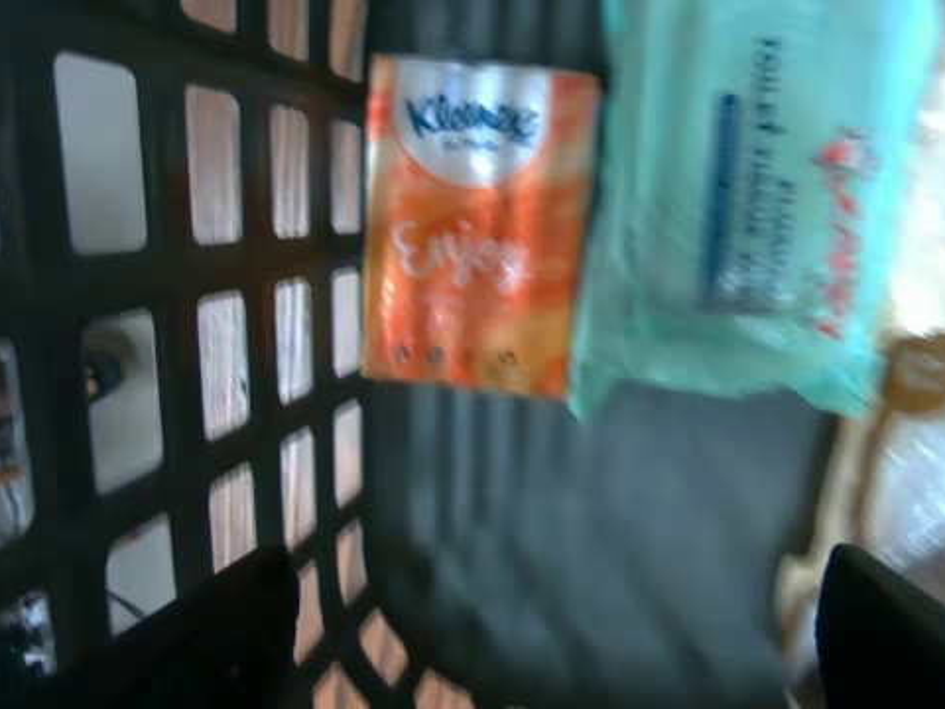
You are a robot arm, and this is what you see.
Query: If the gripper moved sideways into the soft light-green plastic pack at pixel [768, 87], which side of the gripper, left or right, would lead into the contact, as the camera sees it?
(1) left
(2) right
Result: 2
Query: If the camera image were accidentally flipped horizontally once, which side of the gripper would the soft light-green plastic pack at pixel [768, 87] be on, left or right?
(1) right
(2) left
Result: 2
